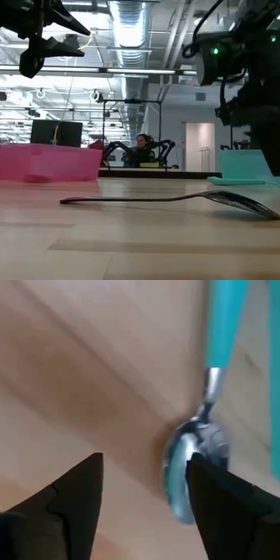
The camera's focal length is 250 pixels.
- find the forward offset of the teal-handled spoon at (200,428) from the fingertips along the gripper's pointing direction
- That'd be 29 millimetres.
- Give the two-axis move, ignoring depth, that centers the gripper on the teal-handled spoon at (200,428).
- Move the gripper 32 millimetres to the right and 5 millimetres up.
